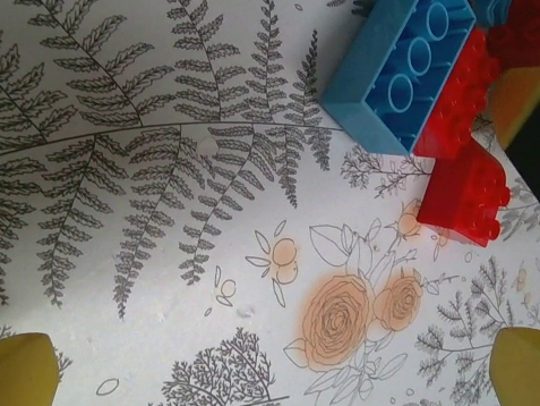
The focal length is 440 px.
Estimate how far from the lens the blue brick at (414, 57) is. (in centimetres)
15.6 cm
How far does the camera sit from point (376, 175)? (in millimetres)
181 mm
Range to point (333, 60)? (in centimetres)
15.8 cm
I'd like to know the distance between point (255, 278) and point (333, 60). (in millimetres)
82 mm
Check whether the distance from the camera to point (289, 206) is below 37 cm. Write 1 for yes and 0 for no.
1
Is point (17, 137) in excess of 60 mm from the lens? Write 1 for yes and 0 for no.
1
